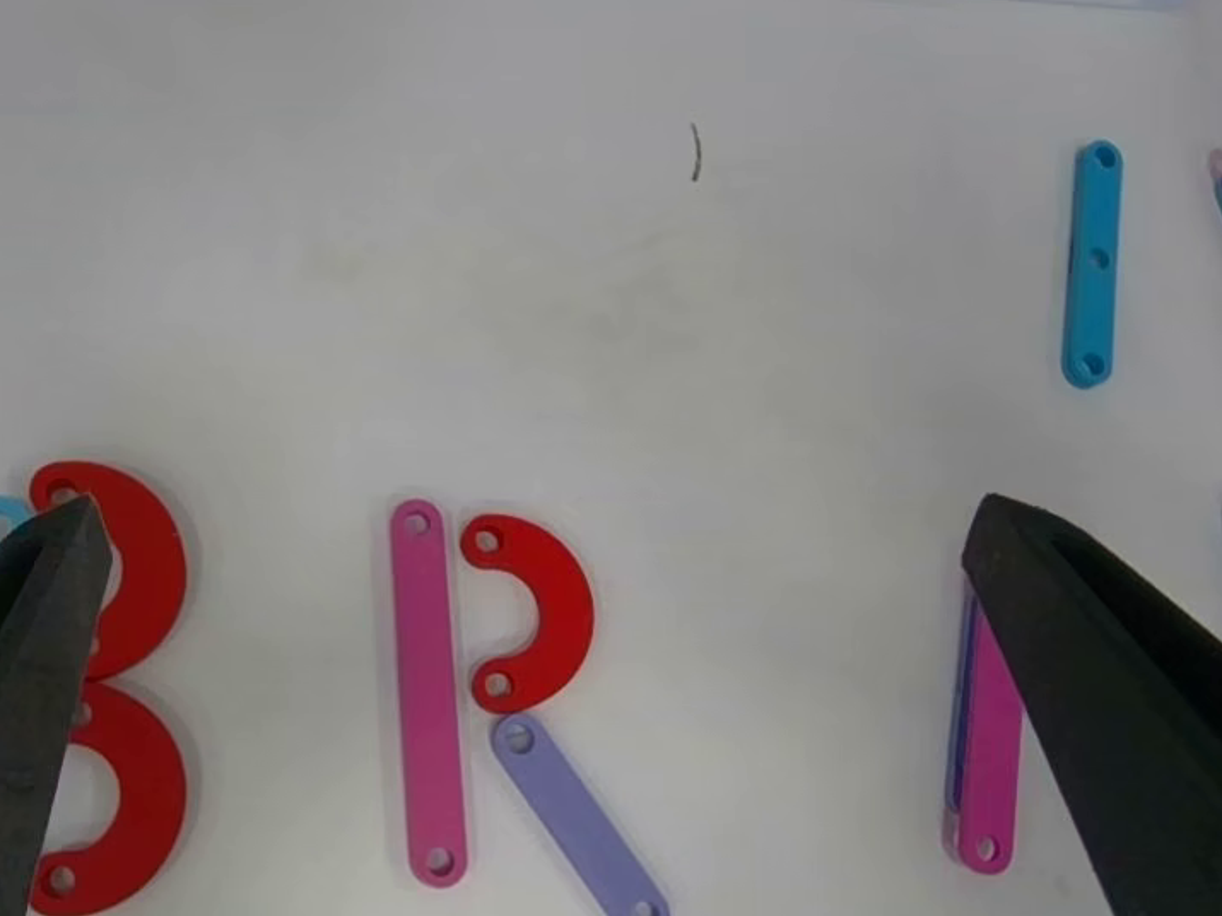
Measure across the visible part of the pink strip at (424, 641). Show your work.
True size ≈ 13.0 cm
Endpoints: (417, 499), (438, 885)
Apparent size = sqrt((438 - 417)^2 + (885 - 499)^2) = 387 px
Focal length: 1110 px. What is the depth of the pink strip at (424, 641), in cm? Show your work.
Depth = focal length * true size / apparent size = 1110 * 13.0 / 387 = 37.3 cm
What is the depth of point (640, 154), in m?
0.442
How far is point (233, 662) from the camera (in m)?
0.363
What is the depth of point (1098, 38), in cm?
50.8
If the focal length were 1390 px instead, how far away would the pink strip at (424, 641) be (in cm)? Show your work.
Depth = focal length * true size / apparent size = 1390 * 13.0 / 387 = 46.7 cm
